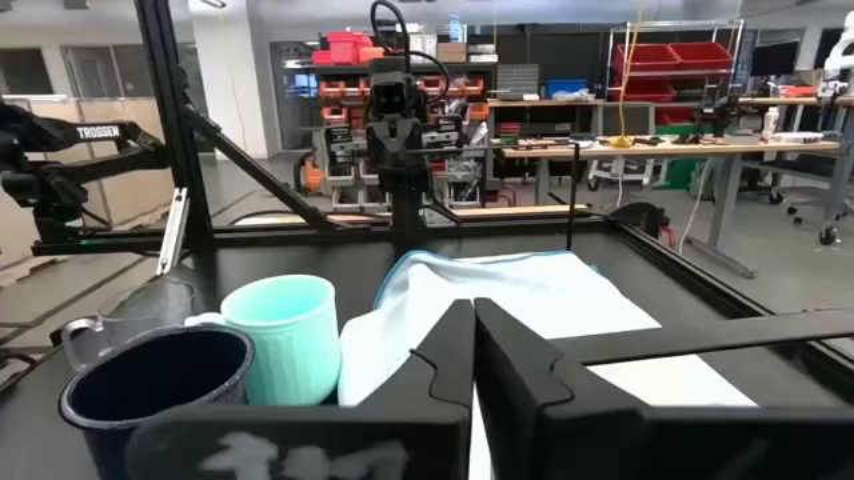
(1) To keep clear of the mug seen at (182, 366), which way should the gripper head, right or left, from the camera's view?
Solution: right
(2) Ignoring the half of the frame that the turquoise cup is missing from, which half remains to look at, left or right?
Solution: left
